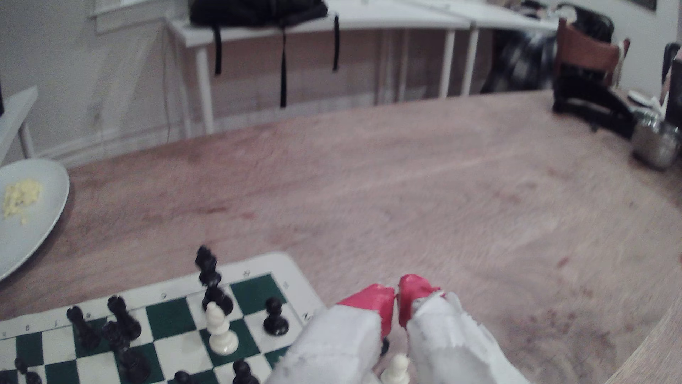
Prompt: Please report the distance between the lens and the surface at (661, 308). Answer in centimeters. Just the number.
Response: 31.5

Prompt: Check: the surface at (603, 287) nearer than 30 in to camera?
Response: yes

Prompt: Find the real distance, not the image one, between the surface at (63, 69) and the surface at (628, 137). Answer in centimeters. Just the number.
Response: 221.2

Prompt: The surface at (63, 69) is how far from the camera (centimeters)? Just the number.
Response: 155.9

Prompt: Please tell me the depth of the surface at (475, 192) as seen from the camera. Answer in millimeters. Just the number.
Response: 456

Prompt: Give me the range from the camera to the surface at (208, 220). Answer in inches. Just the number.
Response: 15.2

